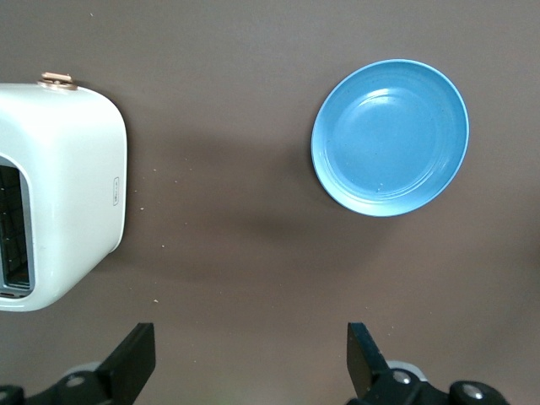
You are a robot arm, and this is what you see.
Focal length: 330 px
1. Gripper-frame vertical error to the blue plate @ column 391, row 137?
up: 12.9 cm
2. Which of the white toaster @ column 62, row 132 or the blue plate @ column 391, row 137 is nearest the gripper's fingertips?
white toaster
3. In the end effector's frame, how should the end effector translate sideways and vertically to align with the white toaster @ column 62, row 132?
left: 18.6 cm; up: 11.8 cm
